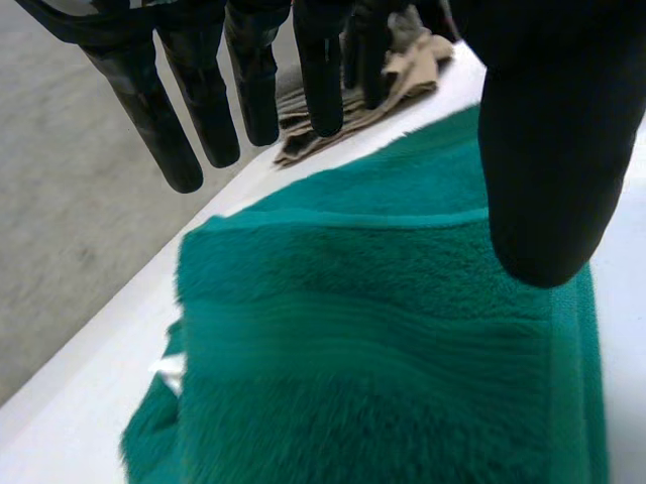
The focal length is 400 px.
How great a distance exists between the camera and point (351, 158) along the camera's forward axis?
449 mm

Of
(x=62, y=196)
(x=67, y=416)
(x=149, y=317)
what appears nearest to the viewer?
(x=67, y=416)

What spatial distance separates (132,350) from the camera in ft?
1.197

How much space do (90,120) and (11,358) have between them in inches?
14.90

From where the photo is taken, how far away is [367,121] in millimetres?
505

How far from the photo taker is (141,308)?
18.07 inches

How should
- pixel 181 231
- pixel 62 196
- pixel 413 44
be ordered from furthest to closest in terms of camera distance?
pixel 181 231
pixel 62 196
pixel 413 44

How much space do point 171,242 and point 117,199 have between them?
0.363 ft

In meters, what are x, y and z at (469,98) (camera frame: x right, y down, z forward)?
(0.142, -0.144, 0.384)

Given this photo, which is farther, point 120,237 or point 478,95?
point 120,237

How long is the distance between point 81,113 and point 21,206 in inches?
7.21

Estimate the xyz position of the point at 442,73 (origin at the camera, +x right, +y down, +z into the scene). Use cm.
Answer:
(15.4, -22.4, 51.1)

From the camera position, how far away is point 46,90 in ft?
1.987

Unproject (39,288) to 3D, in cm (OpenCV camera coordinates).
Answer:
(-39.7, 6.1, 54.9)

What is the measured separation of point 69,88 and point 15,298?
341mm

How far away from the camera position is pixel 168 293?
0.446 meters

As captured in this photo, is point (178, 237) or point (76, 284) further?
point (178, 237)

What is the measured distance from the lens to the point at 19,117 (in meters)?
0.570

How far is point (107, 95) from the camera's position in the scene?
67.5cm

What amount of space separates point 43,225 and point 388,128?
1.647 feet

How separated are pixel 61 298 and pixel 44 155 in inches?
8.48

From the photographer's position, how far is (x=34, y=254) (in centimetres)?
55.1
